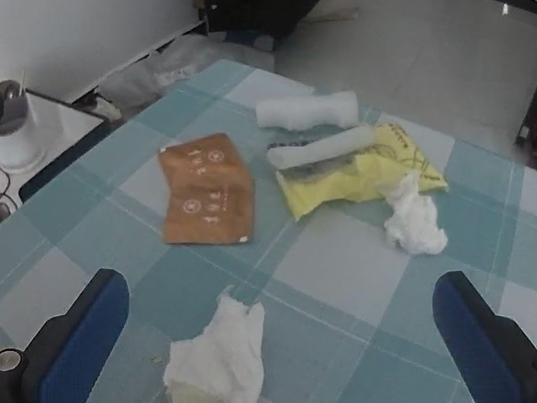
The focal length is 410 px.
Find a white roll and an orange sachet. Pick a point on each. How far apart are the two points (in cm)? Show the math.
White roll: at (320, 152), depth ≈ 30.7 cm
Orange sachet: at (208, 188), depth ≈ 30.4 cm
Difference across the image ≈ 8.9 cm
Depth difference = 30.7 − 30.4 = 0.3 cm
Distance = √(difference across the image² + depth difference²) = √(8.9² + 0.3²) = 8.9 cm
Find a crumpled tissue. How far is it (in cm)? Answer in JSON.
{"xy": [221, 352], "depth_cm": 20.0}
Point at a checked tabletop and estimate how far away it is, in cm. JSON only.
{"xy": [358, 369], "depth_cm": 20.5}
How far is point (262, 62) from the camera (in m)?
1.133
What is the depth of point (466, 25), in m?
1.648
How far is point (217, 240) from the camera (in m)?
0.270
